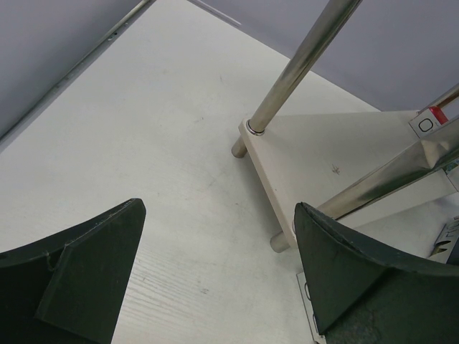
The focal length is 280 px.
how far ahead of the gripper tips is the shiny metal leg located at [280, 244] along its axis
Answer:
Around 89 mm.
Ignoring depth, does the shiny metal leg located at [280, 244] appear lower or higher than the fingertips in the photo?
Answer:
Lower.
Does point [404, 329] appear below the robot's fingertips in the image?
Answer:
Yes.
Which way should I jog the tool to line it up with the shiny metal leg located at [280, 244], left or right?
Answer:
Right.
